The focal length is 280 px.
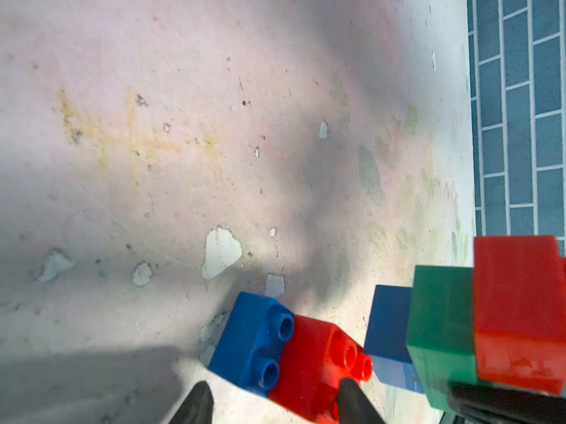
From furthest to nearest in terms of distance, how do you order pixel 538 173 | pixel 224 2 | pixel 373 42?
pixel 538 173 → pixel 373 42 → pixel 224 2

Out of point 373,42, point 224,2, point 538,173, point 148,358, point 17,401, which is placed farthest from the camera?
point 538,173

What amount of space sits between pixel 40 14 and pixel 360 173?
17.0 cm

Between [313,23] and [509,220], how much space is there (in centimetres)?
65.8

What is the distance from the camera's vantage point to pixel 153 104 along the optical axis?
0.294 ft

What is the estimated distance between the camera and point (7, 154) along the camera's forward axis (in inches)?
2.52

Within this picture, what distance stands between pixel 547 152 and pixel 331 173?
622 millimetres

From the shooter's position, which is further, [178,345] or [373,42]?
[373,42]

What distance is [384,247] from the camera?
0.222 m

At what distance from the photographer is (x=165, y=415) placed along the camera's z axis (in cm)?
8.7

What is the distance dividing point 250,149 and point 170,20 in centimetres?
4.9

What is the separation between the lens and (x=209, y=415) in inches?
3.29

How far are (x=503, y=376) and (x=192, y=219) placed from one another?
0.118 m

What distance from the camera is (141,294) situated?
8.4 cm

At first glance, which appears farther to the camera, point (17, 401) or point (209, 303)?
point (209, 303)

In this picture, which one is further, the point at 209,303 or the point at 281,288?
the point at 281,288

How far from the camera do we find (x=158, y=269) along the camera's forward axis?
0.088 meters

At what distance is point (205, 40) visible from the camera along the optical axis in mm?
105

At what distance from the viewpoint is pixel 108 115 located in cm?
8.0

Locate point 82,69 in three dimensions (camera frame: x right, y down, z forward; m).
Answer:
(-0.055, -0.036, 0.076)

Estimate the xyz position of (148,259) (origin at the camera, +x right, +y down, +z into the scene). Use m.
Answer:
(-0.043, 0.014, 0.086)

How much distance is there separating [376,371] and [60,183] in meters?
0.136

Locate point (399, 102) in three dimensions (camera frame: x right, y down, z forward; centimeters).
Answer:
(10.3, -9.0, 25.6)
